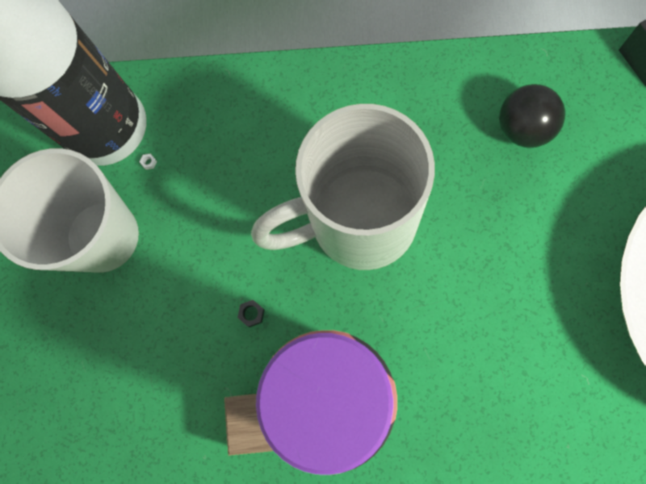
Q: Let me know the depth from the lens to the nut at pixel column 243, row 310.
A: approximately 415 millimetres
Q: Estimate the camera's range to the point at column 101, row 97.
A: approximately 386 millimetres
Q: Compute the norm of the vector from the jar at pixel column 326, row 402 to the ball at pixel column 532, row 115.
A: approximately 244 millimetres
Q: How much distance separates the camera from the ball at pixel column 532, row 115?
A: approximately 396 millimetres
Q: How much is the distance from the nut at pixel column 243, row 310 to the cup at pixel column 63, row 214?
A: approximately 144 millimetres
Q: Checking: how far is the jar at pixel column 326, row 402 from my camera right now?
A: approximately 259 millimetres
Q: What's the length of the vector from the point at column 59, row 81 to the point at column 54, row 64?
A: approximately 12 millimetres
